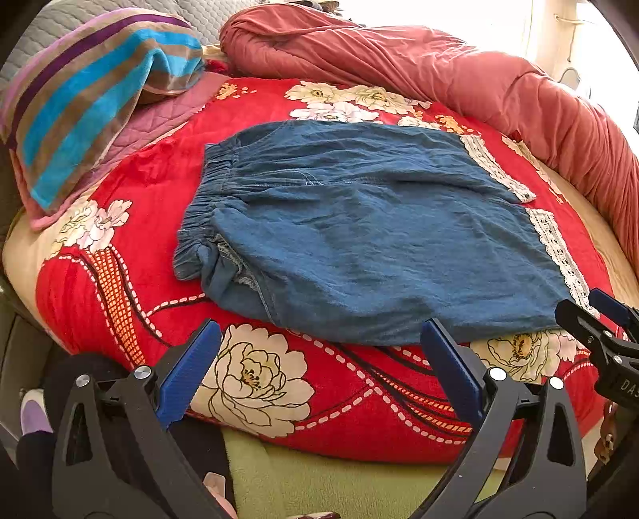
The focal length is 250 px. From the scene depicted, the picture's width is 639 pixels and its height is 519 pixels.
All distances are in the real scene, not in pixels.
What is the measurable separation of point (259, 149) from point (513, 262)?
1.087 ft

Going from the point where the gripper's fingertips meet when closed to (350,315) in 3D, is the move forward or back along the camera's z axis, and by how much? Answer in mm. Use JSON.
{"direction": "forward", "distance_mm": 25}

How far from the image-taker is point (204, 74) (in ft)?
1.648

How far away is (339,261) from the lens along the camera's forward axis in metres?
0.190

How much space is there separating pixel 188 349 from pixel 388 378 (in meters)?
0.129

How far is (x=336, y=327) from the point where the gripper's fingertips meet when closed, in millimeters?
27

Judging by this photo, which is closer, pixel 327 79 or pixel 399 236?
pixel 399 236

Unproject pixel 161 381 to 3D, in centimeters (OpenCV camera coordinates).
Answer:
(-5.3, 4.2, 6.2)

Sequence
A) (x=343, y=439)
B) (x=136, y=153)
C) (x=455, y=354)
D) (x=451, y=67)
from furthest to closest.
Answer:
(x=451, y=67), (x=136, y=153), (x=343, y=439), (x=455, y=354)

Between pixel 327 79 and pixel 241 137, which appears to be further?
pixel 327 79

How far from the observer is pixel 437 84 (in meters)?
0.467

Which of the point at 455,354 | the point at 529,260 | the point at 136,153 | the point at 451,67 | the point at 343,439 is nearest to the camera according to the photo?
the point at 455,354

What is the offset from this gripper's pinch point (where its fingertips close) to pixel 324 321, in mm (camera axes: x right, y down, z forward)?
(4, 7, 22)

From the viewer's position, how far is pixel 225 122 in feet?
1.251

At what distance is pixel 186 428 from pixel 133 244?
183 mm

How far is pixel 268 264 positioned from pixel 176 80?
1.804 feet

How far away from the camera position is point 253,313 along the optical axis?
163 mm

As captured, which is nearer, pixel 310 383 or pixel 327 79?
pixel 310 383

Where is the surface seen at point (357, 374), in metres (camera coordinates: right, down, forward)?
(0.026, 0.080, 0.150)

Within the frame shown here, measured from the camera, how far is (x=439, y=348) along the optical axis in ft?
0.283

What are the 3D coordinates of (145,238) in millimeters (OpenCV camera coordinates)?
(-180, -18, 209)

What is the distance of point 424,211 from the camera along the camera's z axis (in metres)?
0.239

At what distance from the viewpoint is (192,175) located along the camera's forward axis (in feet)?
0.916

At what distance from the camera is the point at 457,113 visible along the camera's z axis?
50.1 centimetres

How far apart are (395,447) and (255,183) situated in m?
0.270

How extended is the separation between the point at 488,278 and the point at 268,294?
19.6 cm

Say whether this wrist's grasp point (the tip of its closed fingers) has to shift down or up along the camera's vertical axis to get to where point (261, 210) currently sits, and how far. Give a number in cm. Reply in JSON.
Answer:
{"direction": "up", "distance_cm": 7.7}
